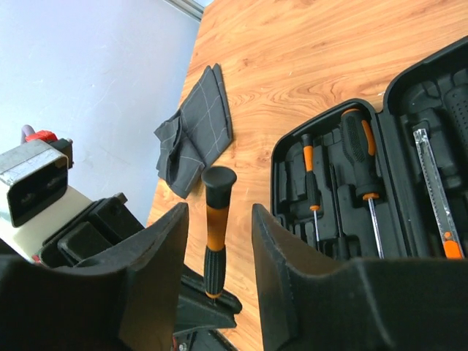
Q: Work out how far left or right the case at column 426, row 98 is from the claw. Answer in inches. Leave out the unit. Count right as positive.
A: 7.4
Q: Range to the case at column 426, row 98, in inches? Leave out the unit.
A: 10.4
